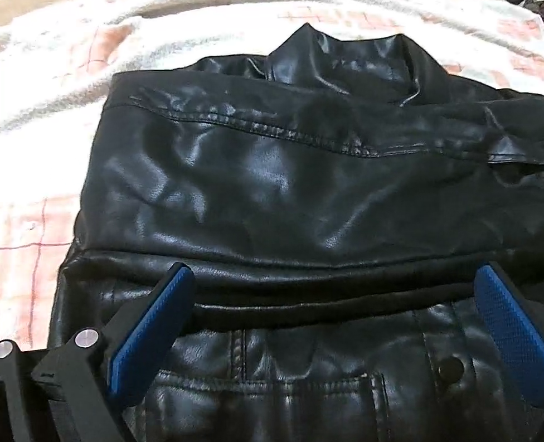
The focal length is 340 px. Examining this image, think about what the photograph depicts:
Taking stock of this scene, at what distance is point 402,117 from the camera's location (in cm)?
24.9

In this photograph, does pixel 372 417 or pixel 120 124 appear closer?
pixel 372 417

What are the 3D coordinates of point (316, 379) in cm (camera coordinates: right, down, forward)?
(2.0, 8.5, 16.9)

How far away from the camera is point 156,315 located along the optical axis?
0.302 ft

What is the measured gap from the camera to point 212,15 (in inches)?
15.04

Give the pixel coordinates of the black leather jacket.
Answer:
(334, 197)

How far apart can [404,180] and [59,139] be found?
290 millimetres

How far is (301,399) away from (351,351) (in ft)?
0.132

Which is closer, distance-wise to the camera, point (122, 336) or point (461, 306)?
point (122, 336)

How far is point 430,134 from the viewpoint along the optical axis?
0.239 meters

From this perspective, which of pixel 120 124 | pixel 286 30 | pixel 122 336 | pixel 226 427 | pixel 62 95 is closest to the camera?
pixel 122 336

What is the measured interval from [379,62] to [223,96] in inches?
7.55

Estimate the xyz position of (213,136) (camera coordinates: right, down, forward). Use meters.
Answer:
(-0.040, -0.055, 0.221)

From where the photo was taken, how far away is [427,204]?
0.206m

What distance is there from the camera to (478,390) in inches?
6.27

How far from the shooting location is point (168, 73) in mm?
255

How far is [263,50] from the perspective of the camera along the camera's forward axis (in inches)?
13.65

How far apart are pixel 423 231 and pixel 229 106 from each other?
0.156 metres
